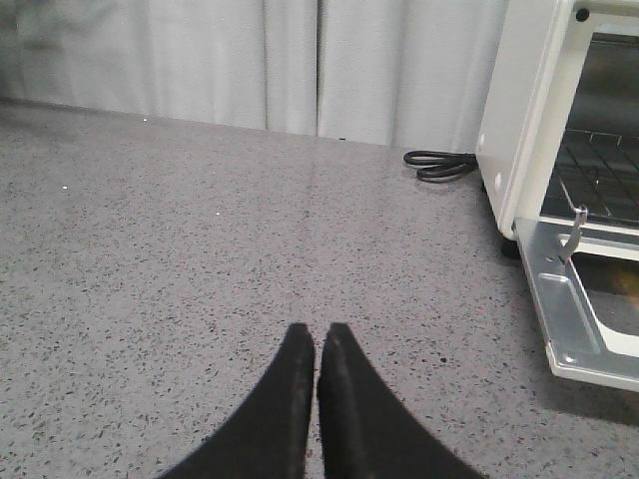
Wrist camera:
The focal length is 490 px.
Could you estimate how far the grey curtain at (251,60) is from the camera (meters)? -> 0.650 m
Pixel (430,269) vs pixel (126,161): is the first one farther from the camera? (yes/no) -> no
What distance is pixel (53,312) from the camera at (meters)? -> 0.309 m
